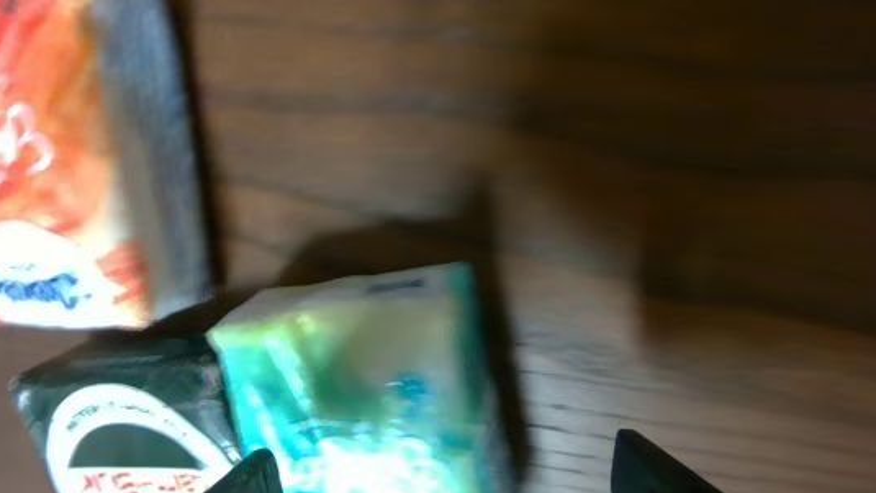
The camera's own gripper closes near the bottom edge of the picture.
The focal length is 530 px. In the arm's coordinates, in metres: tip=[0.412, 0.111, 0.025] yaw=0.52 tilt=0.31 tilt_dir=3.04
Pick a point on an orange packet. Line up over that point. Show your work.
Orange packet: pixel (49, 95)
Where the gripper would land: (441, 465)
Gap right in the image ≈ -0.077 m
Gap up in the image ≈ 0.068 m
Image right, in the arm's axes = (cos(yaw), sin(yaw)) = (cos(0.52), sin(0.52)) = (0.868, 0.497)
Image up, in the arm's axes = (-sin(yaw), cos(yaw)) = (-0.497, 0.868)
Move = gap right * image right + gap up * image up = -0.077 * (0.868, 0.497) + 0.068 * (-0.497, 0.868) = (-0.101, 0.021) m
Goal = tip + move = (0.412, 0.111) + (-0.101, 0.021) = (0.311, 0.132) m
Length of the move = sqrt((-0.101)^2 + 0.021^2) = 0.103 m
Already lined up (within 0.02 m)? 0.103 >= 0.02, so no
